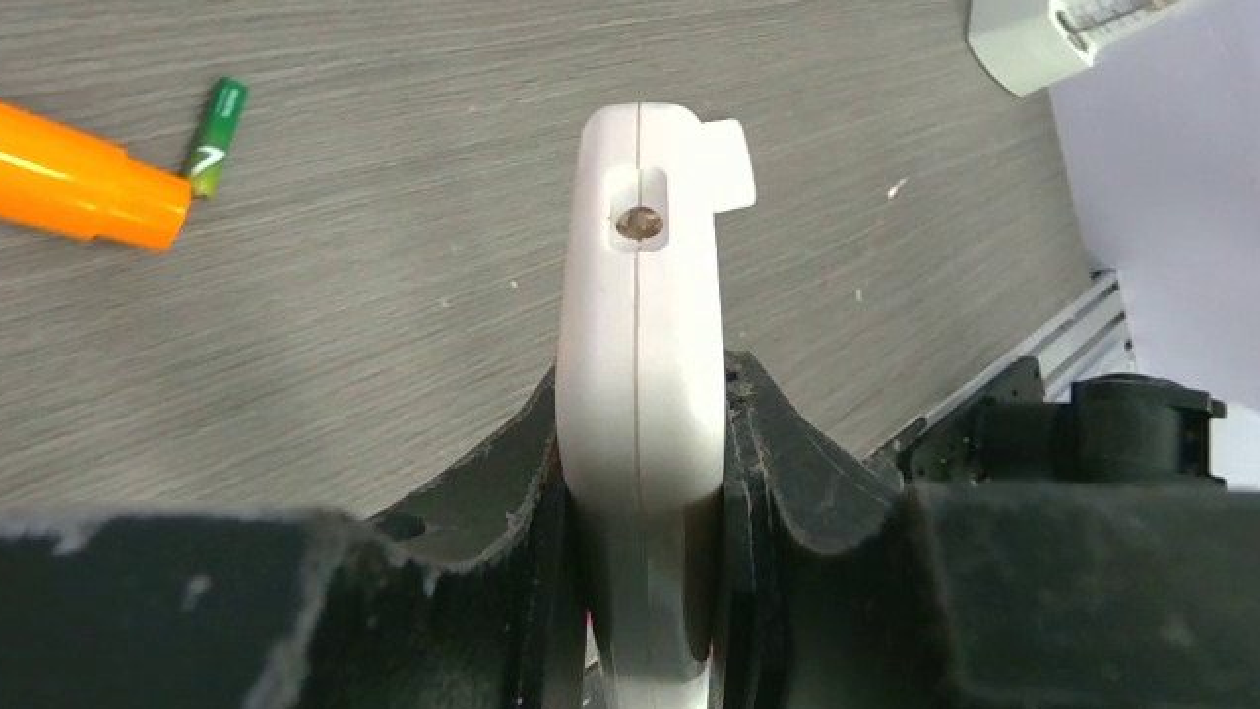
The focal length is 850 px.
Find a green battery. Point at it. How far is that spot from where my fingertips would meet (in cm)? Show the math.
Where the fingertips would meet: pixel (661, 355), depth ≈ 14.9 cm
Green battery: pixel (207, 158), depth ≈ 28.8 cm
Forward = object depth - fingertip depth = 28.8 - 14.9 = 13.9 cm
Right of the fingertips ≈ -15.8 cm
Down from the fingertips ≈ -4.9 cm
Total distance = sqrt(forward^2 + right^2 + down^2) = sqrt(13.9^2 + (-15.8)^2 + (-4.9)^2) = 21.6 cm
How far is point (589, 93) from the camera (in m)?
0.415
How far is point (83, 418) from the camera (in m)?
0.264
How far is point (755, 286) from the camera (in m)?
0.480
